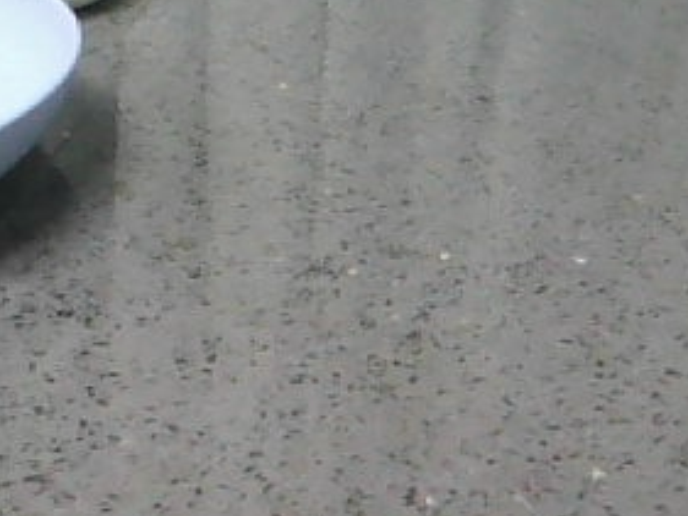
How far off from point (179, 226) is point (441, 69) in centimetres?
15.1

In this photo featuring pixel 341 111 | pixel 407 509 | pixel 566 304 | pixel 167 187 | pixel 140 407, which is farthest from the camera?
pixel 341 111

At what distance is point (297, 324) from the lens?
27.4cm

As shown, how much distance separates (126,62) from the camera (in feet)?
1.383

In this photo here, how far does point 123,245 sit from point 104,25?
177 millimetres

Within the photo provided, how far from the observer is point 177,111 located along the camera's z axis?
38.3cm

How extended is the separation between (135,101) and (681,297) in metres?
0.186

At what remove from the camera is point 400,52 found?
17.46 inches

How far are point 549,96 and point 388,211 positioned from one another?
0.108 meters

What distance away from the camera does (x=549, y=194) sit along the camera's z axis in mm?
344

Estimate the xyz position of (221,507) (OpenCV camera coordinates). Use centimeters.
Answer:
(-2.2, 4.6, 21.7)

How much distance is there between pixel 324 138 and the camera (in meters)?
0.371

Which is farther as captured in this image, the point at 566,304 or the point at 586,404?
the point at 566,304

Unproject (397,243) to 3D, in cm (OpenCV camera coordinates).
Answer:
(1.4, -0.4, 31.2)

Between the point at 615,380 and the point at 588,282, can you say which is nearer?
the point at 615,380

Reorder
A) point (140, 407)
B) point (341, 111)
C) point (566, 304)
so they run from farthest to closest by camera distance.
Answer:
point (341, 111) > point (566, 304) > point (140, 407)

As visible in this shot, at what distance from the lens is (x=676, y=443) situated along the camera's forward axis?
242 millimetres

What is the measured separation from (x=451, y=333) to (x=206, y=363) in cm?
5.7

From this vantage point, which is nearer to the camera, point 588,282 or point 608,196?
point 588,282

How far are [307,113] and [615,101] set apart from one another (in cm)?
10.5

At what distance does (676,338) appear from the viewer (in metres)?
0.279

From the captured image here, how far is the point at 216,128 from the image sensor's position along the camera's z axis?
37.3cm

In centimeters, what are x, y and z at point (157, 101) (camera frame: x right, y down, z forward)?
(-6.0, -5.0, 39.1)
